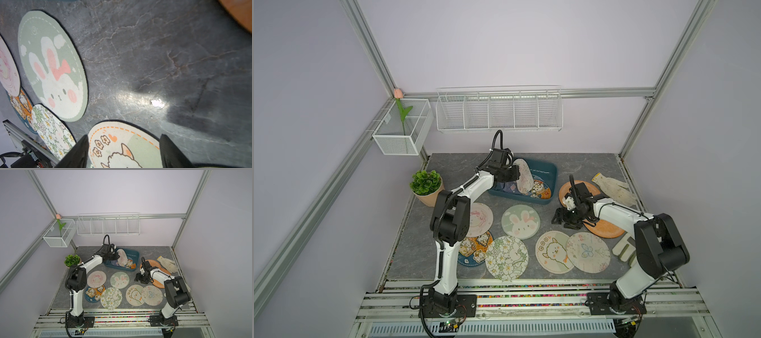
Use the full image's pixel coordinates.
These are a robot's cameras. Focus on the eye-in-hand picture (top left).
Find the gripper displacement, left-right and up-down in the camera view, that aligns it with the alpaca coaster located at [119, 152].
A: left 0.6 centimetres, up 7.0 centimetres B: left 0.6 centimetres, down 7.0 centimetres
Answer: B
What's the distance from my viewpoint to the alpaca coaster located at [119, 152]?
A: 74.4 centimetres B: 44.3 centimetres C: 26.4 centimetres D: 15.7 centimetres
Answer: D
